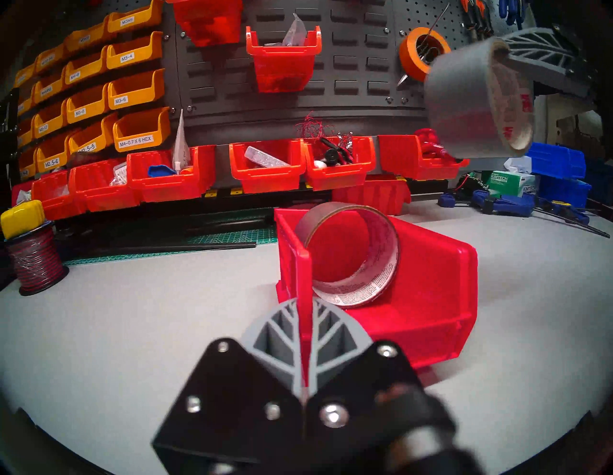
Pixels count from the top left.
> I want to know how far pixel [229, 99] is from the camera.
Roughly 17.2 in
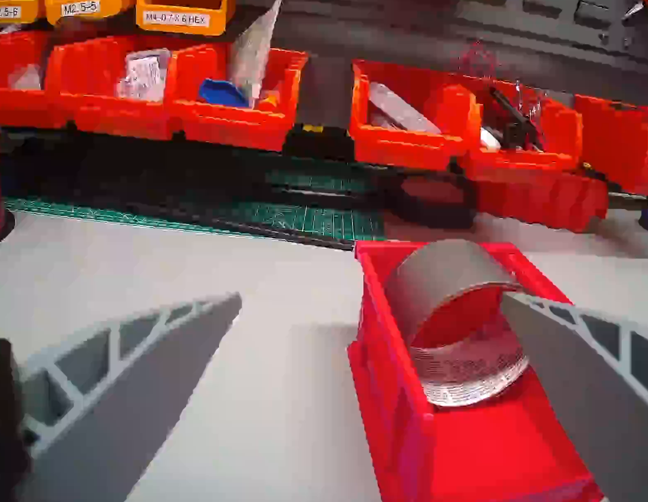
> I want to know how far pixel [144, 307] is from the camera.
Roughly 11.1 in
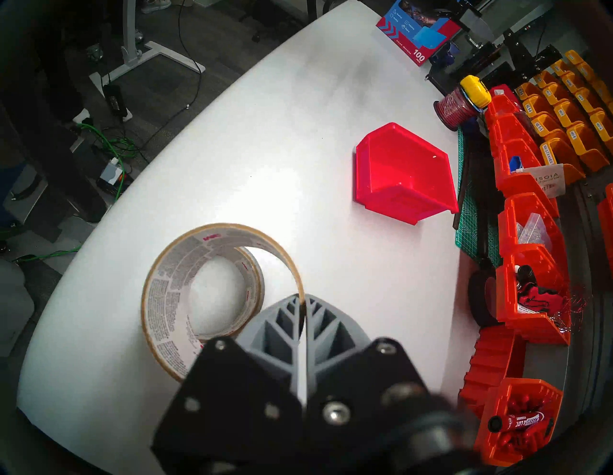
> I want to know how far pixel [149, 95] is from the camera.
Roughly 45.1 in
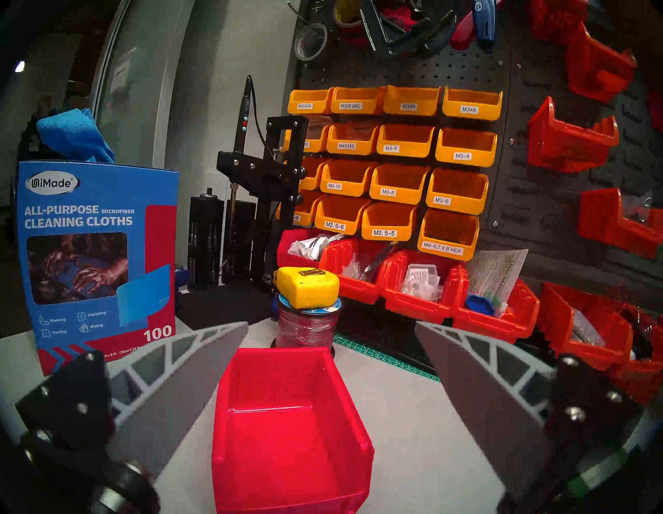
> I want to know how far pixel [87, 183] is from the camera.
Roughly 8.2 in
